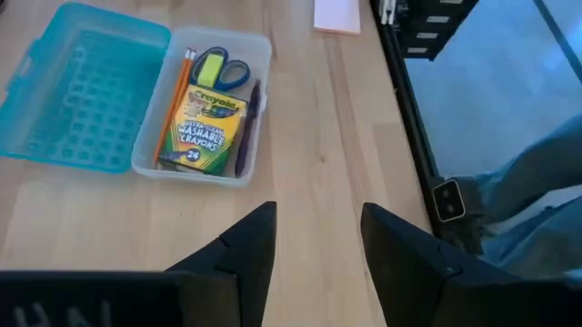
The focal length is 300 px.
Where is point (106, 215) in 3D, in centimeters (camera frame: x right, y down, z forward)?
(-20.5, 5.4, 32.1)

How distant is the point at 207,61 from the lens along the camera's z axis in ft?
1.294

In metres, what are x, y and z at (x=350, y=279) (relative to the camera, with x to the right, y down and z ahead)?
(0.063, 0.125, 0.324)

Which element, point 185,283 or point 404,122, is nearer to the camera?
point 185,283

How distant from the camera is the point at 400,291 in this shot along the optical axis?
0.076m

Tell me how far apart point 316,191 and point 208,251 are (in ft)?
0.975

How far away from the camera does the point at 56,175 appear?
1.088 feet

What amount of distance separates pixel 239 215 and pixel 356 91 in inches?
9.65

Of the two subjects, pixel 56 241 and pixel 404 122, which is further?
pixel 404 122

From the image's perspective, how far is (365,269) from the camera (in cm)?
33.1

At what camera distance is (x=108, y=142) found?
350 millimetres

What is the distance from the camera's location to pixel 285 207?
34.8 cm

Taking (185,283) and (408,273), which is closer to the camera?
(185,283)

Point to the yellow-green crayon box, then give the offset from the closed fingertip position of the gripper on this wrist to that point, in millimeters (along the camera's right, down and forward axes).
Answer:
(202,127), offset (-114, -63, 226)

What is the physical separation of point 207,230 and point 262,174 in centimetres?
9.0

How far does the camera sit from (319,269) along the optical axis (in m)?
0.325

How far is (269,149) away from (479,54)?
5.867 feet

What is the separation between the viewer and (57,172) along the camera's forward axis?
1.095 feet

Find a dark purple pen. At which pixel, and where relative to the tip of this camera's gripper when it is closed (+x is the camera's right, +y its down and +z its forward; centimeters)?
[247,123], offset (-6.7, -7.3, 25.9)
